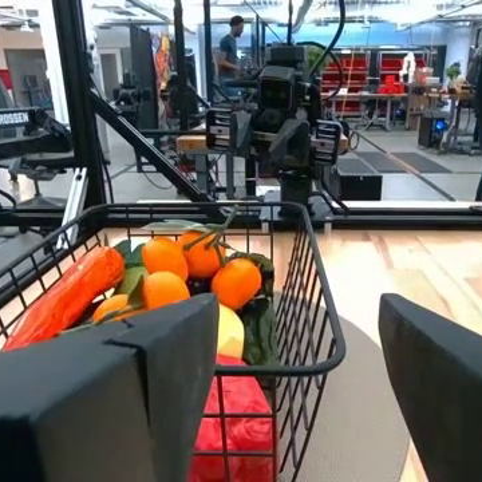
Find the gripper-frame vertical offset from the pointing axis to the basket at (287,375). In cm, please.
6.8 down
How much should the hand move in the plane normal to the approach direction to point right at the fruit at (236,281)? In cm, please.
3.3 left, then 10.3 down
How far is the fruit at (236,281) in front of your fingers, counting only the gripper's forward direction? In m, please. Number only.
0.229
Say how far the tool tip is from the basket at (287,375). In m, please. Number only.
0.093
